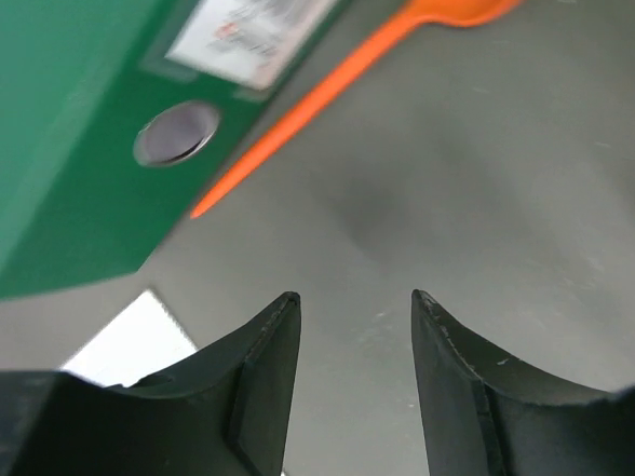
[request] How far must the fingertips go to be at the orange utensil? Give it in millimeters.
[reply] approximately 106 mm
